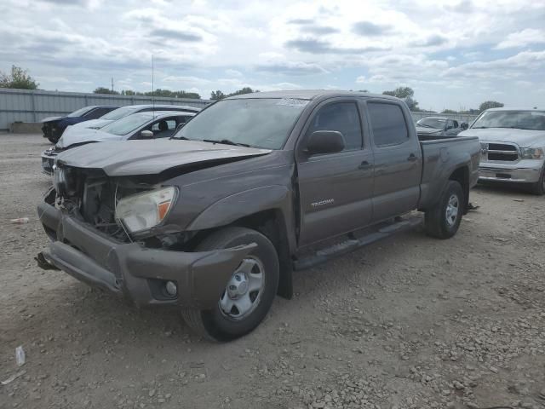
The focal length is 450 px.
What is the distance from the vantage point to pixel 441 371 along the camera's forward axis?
10.3ft

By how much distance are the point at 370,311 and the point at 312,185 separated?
48.6 inches

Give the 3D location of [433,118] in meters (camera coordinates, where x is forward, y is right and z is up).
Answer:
(17.45, 6.22, 3.30)

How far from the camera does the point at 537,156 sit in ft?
31.3

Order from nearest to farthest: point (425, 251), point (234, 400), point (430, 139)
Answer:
point (234, 400) < point (425, 251) < point (430, 139)

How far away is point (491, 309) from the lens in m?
4.12

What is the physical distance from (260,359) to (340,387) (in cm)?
61

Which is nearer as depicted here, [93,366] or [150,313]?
[93,366]

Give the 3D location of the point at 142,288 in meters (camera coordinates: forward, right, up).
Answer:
(2.91, -0.83, -0.54)

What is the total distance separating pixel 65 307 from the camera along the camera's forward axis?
3834 millimetres

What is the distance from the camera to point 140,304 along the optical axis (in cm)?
293

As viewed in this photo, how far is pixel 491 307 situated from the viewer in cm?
417

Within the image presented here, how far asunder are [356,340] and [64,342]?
2184 mm

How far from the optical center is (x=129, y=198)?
315 cm

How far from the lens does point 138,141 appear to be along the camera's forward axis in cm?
439

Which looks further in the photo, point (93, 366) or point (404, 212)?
point (404, 212)

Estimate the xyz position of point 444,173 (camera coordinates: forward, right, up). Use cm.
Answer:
(586, 222, 40)

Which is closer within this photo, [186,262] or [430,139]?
[186,262]

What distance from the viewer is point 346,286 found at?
4.54m

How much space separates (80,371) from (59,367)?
0.15m

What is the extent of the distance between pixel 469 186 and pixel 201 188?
4831 millimetres

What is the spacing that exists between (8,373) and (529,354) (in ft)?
12.0

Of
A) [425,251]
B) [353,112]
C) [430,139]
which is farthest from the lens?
[430,139]
